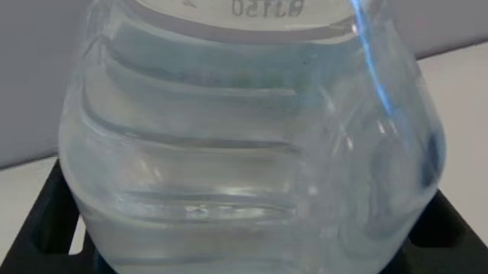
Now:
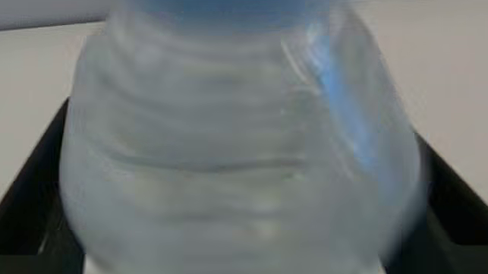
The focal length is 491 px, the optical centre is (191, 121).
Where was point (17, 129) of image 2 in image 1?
out of view
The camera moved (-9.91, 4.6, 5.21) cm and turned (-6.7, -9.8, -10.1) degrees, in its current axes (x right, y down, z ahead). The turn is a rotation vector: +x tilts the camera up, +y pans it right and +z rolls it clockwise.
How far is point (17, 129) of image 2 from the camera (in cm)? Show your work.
Same point in image 1: out of view, so can't triangulate
Depth ≈ 25.4 cm
